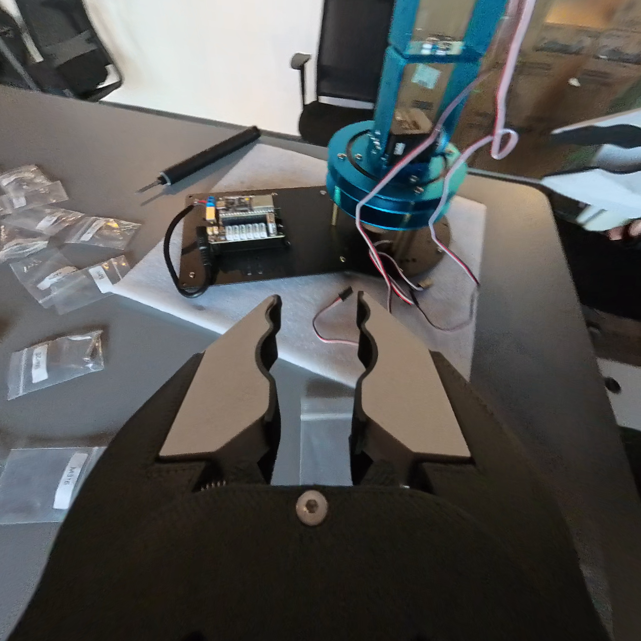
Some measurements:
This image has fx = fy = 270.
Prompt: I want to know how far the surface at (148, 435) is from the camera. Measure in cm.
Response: Looks like 6.7 cm.

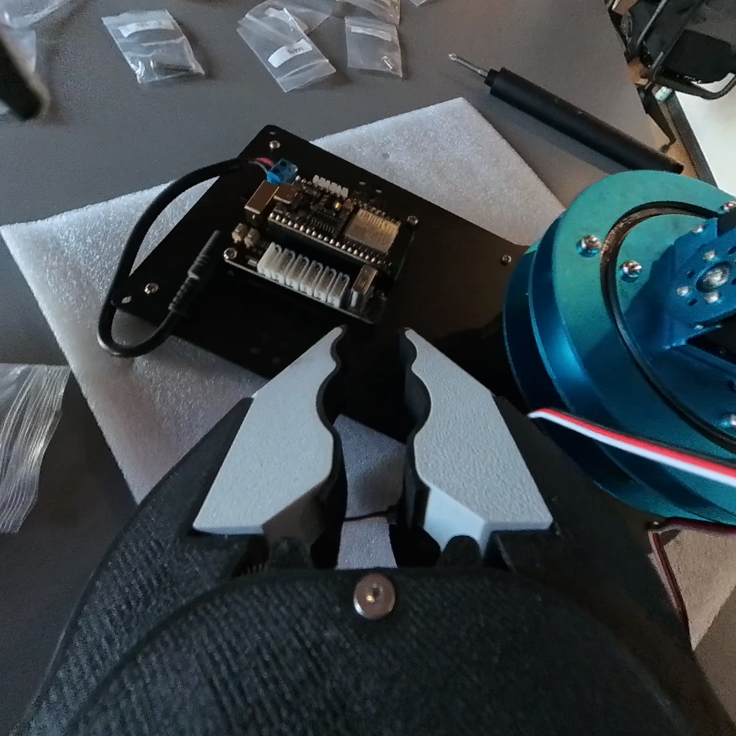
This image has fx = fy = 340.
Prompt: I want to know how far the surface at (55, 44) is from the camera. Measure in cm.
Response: Looks like 19.7 cm.

